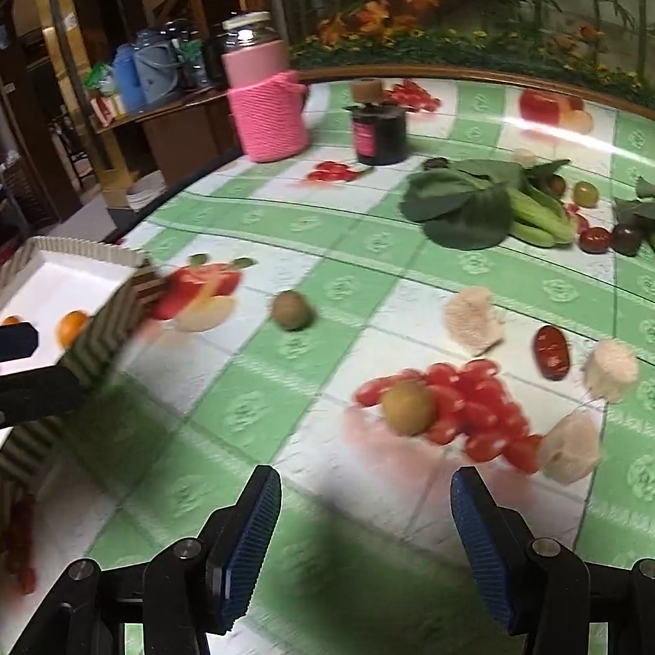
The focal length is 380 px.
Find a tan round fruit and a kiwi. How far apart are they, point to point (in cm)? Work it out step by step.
Tan round fruit: at (407, 403), depth ~ 15.7 cm
Kiwi: at (292, 313), depth ~ 20.2 cm
Gap across the image ~ 7.2 cm
Depth gap = 20.2 - 15.7 = 4.5 cm
Straight-line distance = sqrt(gap across the image**2 + depth gap**2) = sqrt(7.2**2 + 4.5**2) = 8.5 cm
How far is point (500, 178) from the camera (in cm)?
25.0
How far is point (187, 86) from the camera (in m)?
1.08
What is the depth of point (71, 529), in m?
0.15
